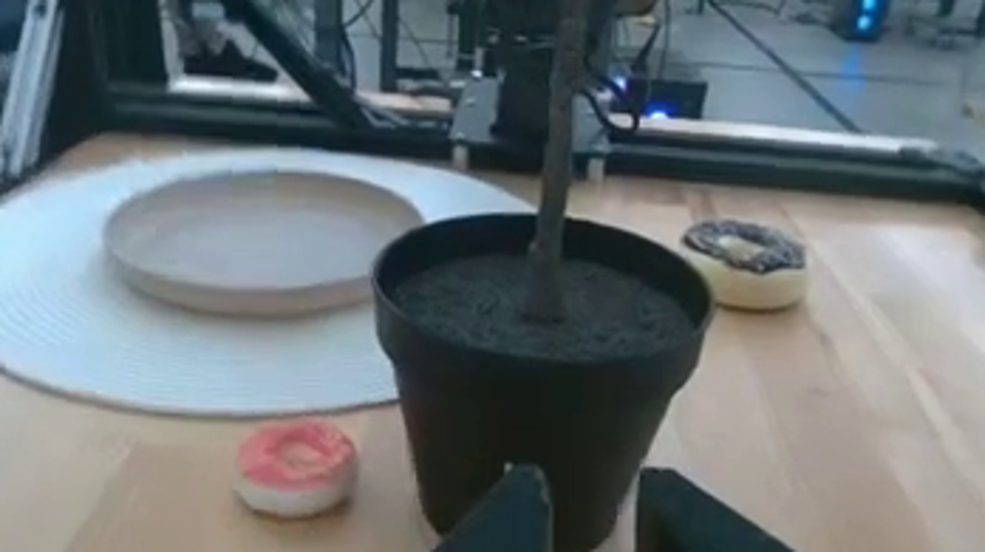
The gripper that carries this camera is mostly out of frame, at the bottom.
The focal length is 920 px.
How far must the jaws travel forward to reach the level of the plant pot at (508,406)? 17.1 cm
The plant pot at (508,406), left or right of the fingertips, and how much? 1.0 cm left
